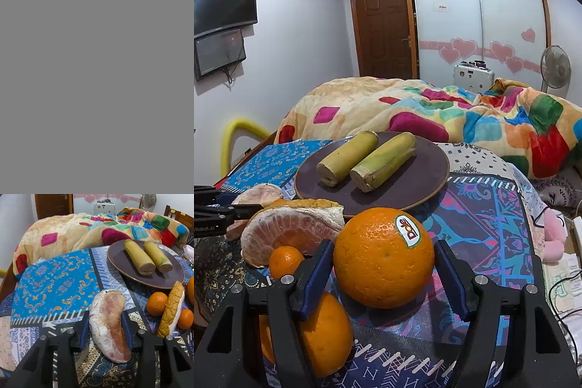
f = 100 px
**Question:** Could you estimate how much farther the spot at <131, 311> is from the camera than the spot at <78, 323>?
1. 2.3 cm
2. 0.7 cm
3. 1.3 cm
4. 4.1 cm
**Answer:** 4.

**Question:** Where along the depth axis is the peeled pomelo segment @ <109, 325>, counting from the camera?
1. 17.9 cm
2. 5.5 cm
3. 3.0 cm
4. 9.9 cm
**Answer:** 4.

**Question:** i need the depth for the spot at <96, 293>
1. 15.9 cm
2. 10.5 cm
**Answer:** 1.

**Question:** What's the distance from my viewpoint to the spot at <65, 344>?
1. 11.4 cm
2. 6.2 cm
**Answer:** 2.

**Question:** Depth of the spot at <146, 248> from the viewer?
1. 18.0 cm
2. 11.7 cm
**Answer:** 1.

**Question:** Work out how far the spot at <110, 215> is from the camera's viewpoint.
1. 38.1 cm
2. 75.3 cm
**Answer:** 2.

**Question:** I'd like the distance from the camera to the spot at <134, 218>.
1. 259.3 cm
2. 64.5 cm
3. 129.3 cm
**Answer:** 2.

